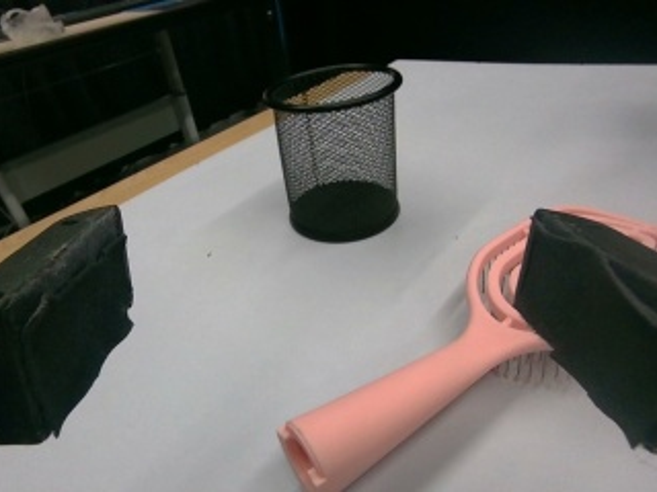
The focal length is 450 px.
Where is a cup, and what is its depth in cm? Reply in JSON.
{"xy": [325, 197], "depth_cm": 30.7}
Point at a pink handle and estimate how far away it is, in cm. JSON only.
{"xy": [343, 435], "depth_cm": 15.8}
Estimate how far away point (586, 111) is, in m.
0.449
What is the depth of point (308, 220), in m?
0.323
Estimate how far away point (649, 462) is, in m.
0.164
